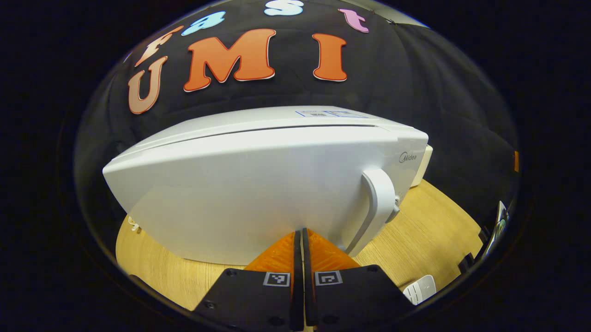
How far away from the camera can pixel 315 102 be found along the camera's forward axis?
0.54 metres

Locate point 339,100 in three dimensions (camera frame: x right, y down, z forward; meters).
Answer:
(0.188, -0.330, 0.556)

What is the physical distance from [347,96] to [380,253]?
0.65 metres

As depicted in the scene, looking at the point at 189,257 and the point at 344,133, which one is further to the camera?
the point at 189,257

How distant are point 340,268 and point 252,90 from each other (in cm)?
60.0

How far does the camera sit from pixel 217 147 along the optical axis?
0.08 meters

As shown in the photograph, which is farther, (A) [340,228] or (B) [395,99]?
(B) [395,99]

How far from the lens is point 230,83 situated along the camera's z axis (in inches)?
16.96

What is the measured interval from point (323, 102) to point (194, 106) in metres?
0.54

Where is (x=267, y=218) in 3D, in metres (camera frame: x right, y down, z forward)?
(-0.025, 0.051, 0.120)

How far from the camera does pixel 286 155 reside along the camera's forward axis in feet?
0.31

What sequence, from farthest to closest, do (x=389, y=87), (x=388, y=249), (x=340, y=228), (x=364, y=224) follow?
(x=389, y=87)
(x=388, y=249)
(x=340, y=228)
(x=364, y=224)

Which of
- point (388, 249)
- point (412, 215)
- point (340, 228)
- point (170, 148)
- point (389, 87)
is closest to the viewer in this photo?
point (170, 148)

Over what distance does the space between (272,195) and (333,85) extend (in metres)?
0.60

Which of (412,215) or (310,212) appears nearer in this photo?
(310,212)

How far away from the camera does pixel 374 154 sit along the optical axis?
0.11 metres

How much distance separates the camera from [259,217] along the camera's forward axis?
11.8 cm

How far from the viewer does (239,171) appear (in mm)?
93

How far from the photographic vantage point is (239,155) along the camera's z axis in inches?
3.44

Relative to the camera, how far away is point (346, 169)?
10.9cm

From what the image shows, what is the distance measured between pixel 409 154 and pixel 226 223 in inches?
7.87

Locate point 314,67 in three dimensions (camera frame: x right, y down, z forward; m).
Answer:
(0.076, -0.457, 0.454)

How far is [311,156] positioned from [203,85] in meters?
0.59
